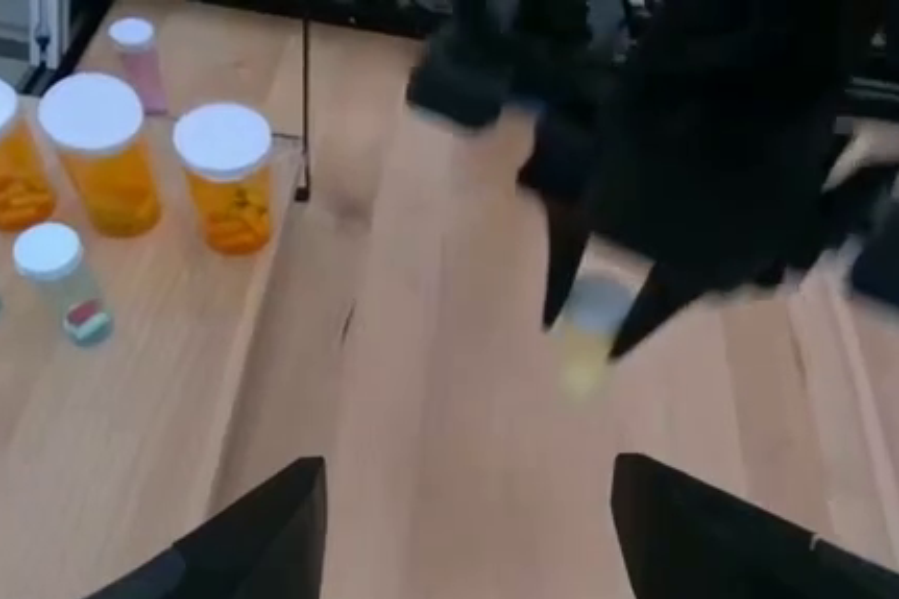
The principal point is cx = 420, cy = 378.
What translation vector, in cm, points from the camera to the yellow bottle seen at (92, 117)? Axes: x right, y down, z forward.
(-15.4, -11.8, 31.4)
